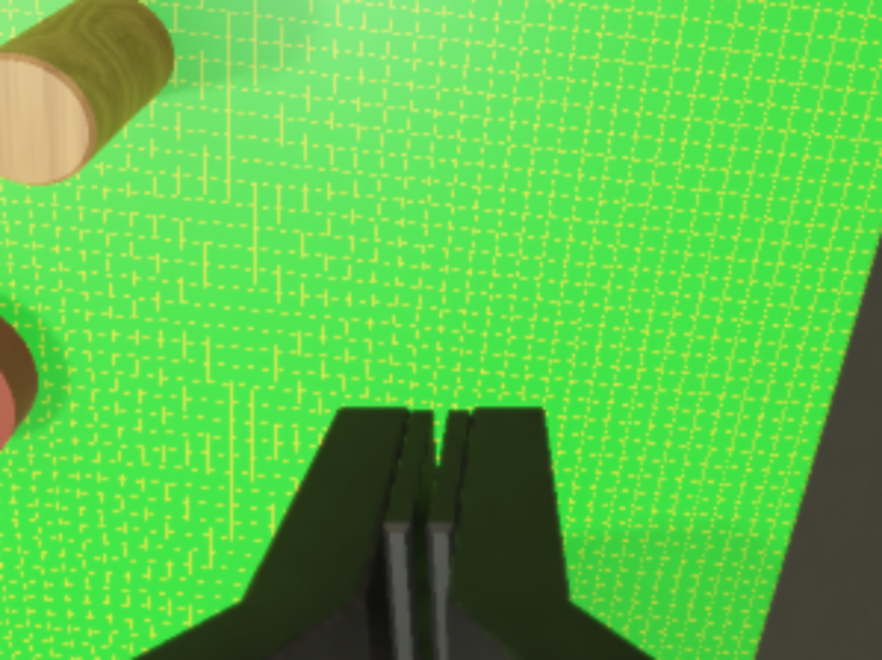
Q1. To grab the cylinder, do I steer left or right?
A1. I'm going with left.

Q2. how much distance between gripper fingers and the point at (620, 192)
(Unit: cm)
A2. roughly 26.4 cm

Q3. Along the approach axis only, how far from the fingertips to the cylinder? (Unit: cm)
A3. It's 18.1 cm.

